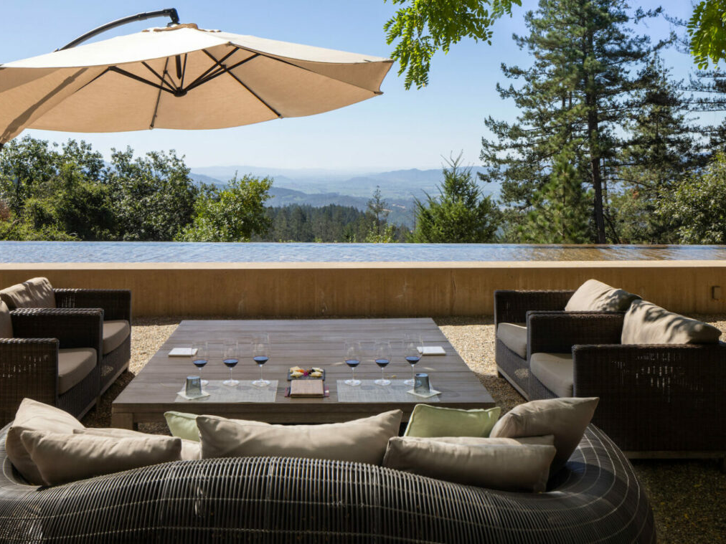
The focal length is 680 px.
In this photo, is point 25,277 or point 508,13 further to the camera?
point 25,277

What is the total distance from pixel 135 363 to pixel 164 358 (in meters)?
1.55

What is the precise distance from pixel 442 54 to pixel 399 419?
3242 millimetres

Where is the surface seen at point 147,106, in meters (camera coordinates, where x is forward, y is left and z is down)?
(4.68, 1.50, -1.16)

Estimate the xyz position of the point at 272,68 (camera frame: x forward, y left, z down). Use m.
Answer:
(4.18, 0.55, -1.25)

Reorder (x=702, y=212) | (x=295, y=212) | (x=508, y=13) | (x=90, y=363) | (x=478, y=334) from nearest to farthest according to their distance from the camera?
1. (x=90, y=363)
2. (x=508, y=13)
3. (x=478, y=334)
4. (x=702, y=212)
5. (x=295, y=212)

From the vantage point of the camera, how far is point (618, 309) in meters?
4.15

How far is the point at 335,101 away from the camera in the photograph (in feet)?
14.1

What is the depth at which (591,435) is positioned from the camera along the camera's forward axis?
220cm

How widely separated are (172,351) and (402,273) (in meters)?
3.43

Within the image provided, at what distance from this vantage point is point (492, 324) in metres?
6.59

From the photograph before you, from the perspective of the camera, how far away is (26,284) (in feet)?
14.3

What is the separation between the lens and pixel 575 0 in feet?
75.3

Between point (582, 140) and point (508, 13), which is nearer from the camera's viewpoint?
point (508, 13)

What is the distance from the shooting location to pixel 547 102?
24.9m

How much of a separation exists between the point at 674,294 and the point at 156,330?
5056 mm

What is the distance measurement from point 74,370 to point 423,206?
18.6 meters

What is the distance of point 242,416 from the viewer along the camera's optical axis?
116 inches

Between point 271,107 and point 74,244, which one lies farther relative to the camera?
point 74,244

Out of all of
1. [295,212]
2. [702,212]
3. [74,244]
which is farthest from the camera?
[295,212]

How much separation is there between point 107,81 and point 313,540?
3743 mm

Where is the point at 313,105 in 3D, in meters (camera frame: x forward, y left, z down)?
(4.39, 0.32, -1.08)

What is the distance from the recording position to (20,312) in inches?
156
